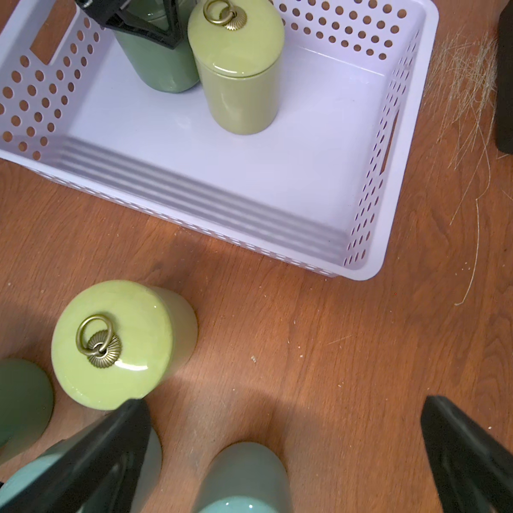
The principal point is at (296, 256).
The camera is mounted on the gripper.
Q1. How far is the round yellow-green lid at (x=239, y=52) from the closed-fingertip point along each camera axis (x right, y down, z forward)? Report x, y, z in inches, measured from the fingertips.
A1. (-1.5, -7.9, 5.3)

